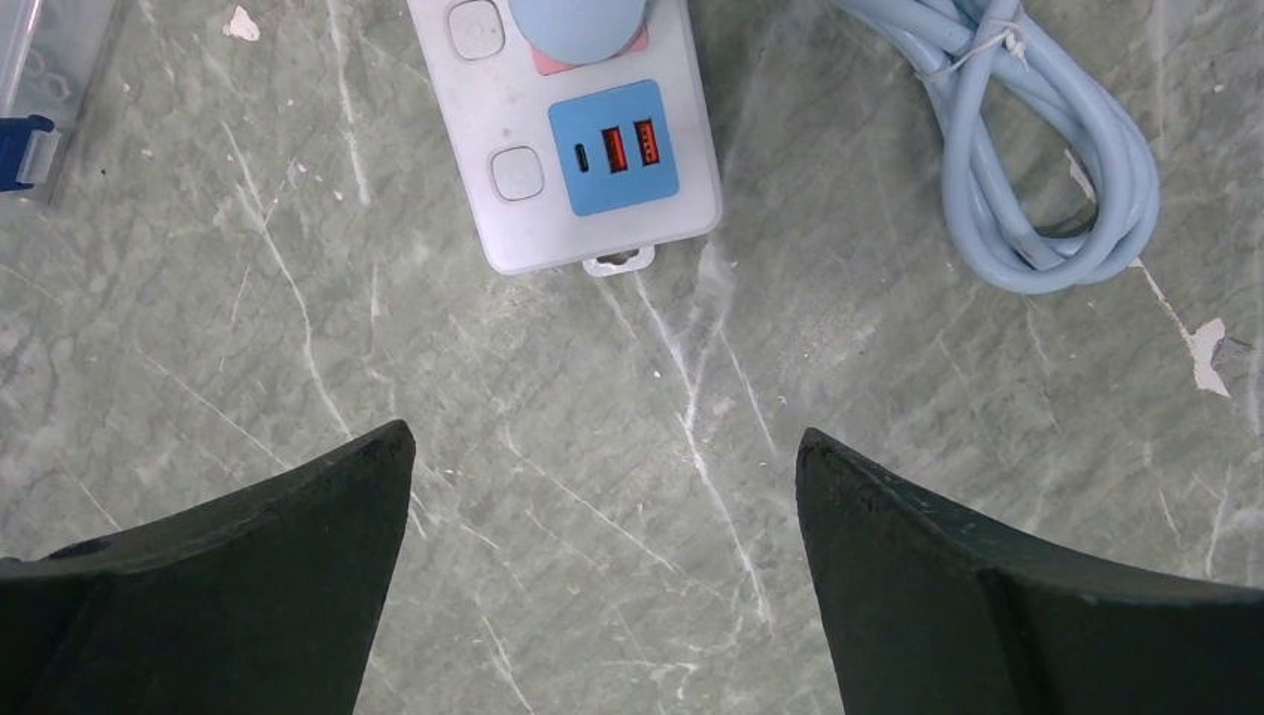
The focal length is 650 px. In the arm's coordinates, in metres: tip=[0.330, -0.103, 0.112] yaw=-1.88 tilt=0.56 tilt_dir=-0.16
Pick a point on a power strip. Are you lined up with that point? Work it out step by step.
Power strip: pixel (564, 75)
Going straight down, the gripper lands at: (640, 321)
Error right in the picture ~ -0.020 m
Error up in the picture ~ 0.083 m
Picture right, in the arm's axes = (cos(yaw), sin(yaw)) = (cos(-1.88), sin(-1.88)) = (-0.304, -0.953)
Picture up, in the arm's axes = (-sin(yaw), cos(yaw)) = (0.953, -0.304)
Move = error right * picture right + error up * picture up = -0.020 * (-0.304, -0.953) + 0.083 * (0.953, -0.304) = (0.085, -0.006) m
Target = tip + move = (0.330, -0.103) + (0.085, -0.006) = (0.415, -0.109) m
Distance to move = sqrt(0.085**2 + (-0.006)**2) = 0.085 m
Lined up (within 0.02 m)? 0.085 >= 0.02, so no
